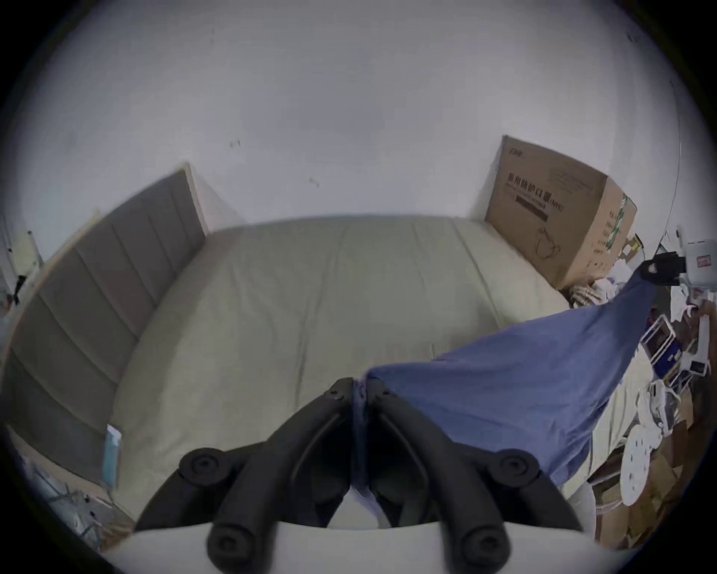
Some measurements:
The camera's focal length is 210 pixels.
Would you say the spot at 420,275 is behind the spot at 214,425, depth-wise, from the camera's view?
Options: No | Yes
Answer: Yes
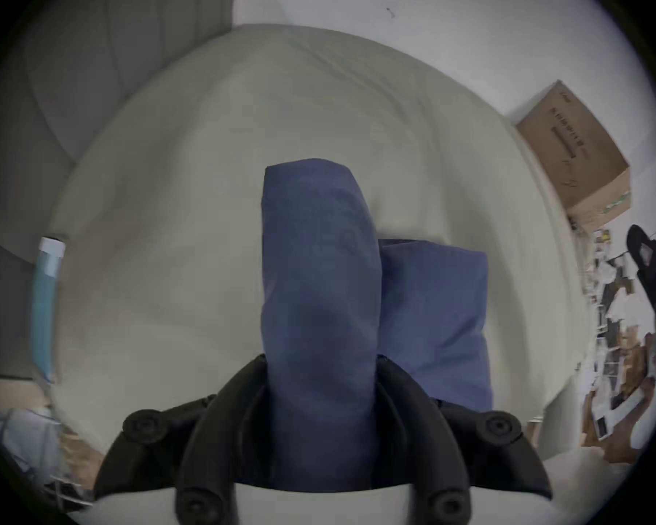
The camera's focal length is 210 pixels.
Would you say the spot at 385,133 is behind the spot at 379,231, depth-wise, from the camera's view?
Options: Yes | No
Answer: Yes
